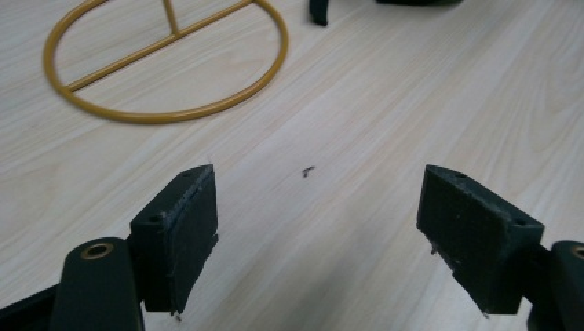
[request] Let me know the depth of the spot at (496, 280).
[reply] 6.9 cm
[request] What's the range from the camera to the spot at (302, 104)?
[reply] 18.5 cm
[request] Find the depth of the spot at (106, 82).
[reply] 18.6 cm
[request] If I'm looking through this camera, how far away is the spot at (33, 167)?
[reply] 15.1 cm
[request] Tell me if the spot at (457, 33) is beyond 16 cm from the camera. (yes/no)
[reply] yes
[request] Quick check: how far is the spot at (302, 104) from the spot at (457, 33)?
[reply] 15.1 cm
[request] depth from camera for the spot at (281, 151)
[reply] 16.6 cm
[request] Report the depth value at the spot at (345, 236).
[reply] 14.1 cm
